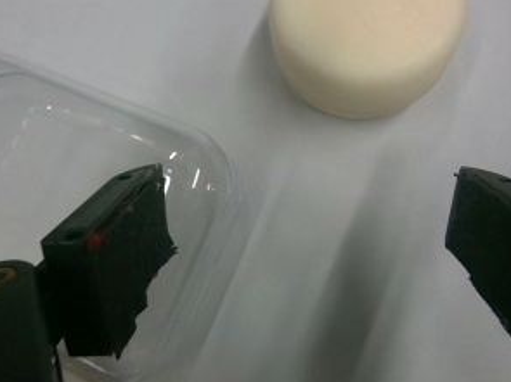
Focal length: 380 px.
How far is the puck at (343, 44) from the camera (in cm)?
12.0
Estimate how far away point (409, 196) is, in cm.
14.3
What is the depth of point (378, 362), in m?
0.13
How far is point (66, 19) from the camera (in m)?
0.17
